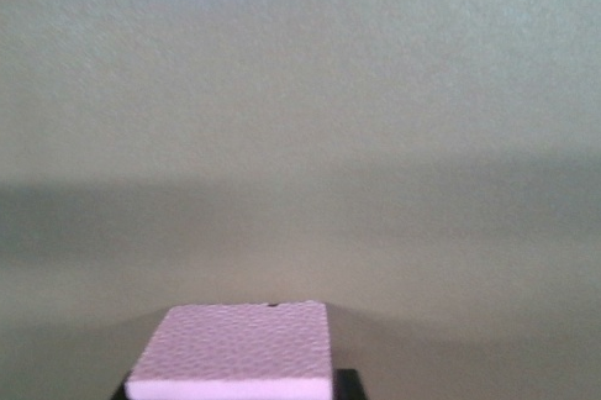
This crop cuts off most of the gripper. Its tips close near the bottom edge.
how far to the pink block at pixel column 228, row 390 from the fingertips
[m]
0.038 metres

